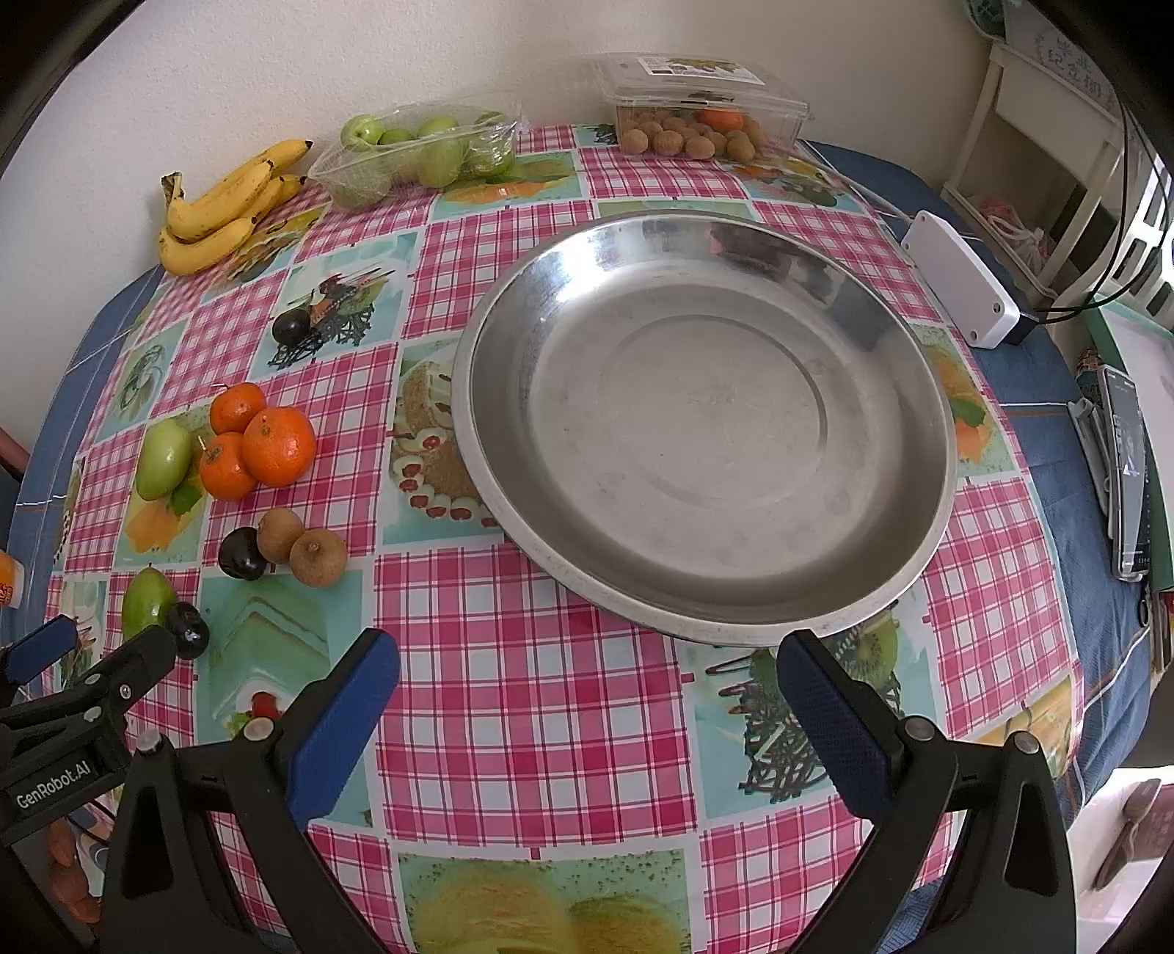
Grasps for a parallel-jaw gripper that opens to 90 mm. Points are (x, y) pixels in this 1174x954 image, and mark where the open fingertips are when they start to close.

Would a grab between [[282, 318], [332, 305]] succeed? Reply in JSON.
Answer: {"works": false, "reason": "slips"}

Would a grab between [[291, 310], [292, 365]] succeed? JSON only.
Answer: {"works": true}

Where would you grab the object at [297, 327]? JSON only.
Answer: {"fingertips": [[271, 338], [321, 328]]}

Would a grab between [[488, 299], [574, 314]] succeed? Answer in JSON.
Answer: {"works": true}

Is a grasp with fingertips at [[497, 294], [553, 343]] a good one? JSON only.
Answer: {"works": false, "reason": "off_balance"}

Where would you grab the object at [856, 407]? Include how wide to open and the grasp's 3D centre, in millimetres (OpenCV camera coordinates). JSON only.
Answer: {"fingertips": [[718, 584], [721, 674]], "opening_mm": 33, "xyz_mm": [49, 45, 154]}

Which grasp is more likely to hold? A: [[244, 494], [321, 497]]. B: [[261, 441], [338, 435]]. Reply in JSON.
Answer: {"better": "B", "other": "slips"}

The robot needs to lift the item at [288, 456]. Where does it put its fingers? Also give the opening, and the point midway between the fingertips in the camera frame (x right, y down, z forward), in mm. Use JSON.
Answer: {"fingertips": [[256, 506], [328, 409]], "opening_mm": 62, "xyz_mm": [-147, -24, 190]}

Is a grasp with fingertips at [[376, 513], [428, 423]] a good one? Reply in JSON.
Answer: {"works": false, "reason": "misses"}

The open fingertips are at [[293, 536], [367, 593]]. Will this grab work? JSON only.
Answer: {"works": false, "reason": "blocked"}

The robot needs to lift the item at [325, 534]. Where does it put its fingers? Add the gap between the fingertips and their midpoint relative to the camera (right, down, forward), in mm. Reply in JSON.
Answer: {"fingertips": [[307, 611], [350, 515]], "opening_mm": 47, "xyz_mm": [-112, 25, 172]}

